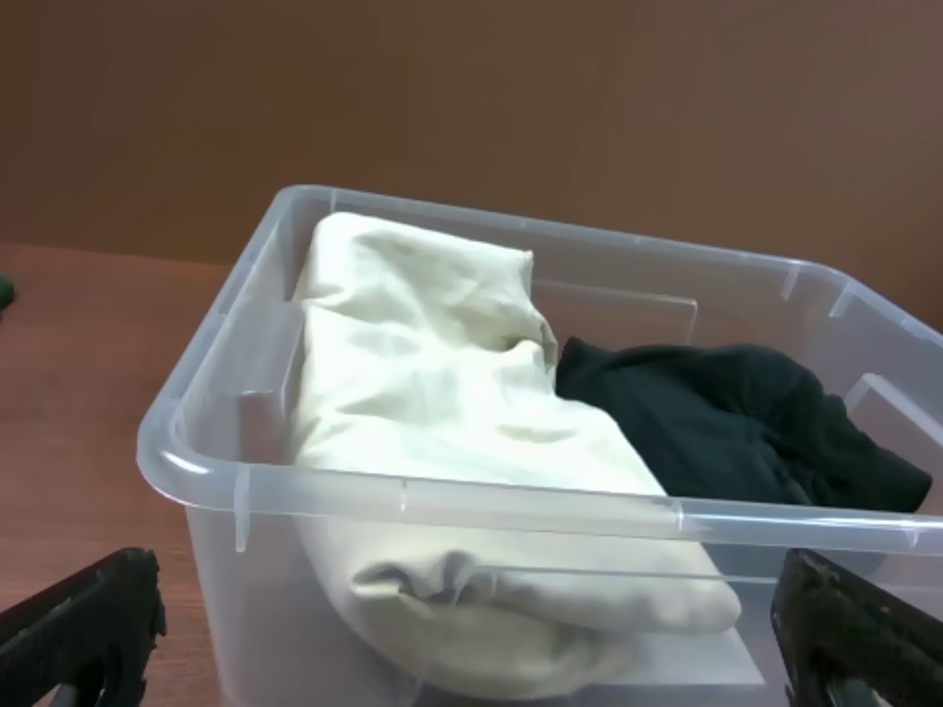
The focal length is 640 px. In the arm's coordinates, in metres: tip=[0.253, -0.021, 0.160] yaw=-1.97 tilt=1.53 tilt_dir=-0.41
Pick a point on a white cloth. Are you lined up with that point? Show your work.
White cloth: at (452, 393)
Spot straight below the gripper: below the image
Offset right in the image ≈ 0.010 m
Offset up in the image ≈ 0.211 m
Image right, in the arm's axes = (cos(yaw), sin(yaw)) = (cos(-1.97), sin(-1.97)) = (-0.389, -0.921)
Image up, in the arm's axes = (-sin(yaw), cos(yaw)) = (0.921, -0.389)
Move = offset right × image right + offset up × image up = 0.010 × (-0.389, -0.921) + 0.211 × (0.921, -0.389) = (0.190, -0.091) m
Goal = tip + move = (0.253, -0.021) + (0.190, -0.091) = (0.443, -0.112) m
Length of the move = √(0.190² + (-0.091)²) = 0.211 m
Lined up (within 0.02 m)? 0.211 ≥ 0.02, so no
